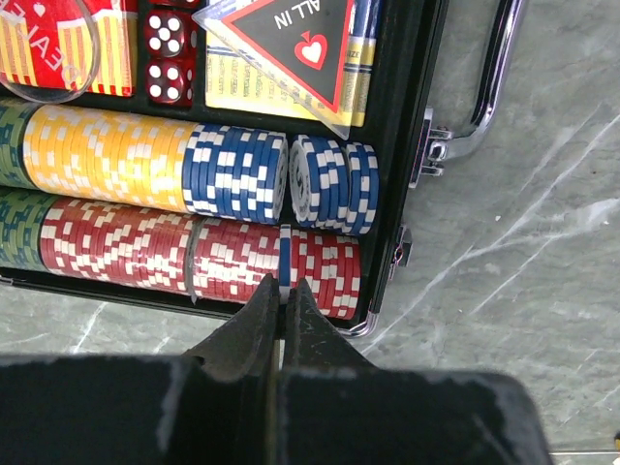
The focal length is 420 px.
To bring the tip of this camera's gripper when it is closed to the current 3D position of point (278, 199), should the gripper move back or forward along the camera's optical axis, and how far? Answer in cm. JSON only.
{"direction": "forward", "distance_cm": 2.7}

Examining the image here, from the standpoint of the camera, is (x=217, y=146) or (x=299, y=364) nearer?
(x=299, y=364)

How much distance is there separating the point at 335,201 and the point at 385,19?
6.8 centimetres

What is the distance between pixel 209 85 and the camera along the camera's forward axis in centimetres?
17.0

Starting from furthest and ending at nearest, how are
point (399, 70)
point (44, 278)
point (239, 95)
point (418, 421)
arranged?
point (44, 278)
point (239, 95)
point (399, 70)
point (418, 421)

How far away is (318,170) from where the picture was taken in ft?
0.540

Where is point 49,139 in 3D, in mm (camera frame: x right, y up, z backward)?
(-105, 37, -167)

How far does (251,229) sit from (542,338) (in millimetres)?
178

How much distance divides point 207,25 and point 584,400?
0.954 feet

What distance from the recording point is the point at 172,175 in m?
0.166

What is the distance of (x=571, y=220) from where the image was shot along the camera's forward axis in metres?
0.207

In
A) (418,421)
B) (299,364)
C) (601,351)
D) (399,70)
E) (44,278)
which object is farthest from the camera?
(601,351)

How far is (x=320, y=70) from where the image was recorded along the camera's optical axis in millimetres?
153

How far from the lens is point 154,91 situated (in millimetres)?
171

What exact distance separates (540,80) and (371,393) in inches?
7.65

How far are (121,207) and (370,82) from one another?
0.125 meters

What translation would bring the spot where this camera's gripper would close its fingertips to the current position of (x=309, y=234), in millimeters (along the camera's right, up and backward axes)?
(7, 17, -41)

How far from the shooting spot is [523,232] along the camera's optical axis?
212 mm

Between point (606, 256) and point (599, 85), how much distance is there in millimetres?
87

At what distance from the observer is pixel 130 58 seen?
0.170m

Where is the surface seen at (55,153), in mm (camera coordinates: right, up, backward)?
(-103, 32, -167)

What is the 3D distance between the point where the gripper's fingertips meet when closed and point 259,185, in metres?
0.042

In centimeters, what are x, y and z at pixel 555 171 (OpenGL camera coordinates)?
(11.7, 2.9, -19.8)

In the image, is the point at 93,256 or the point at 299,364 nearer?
the point at 299,364

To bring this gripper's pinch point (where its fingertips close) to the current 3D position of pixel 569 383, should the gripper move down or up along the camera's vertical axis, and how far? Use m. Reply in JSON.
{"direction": "down", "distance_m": 0.072}

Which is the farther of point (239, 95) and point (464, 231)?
point (464, 231)

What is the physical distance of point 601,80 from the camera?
18.0 centimetres
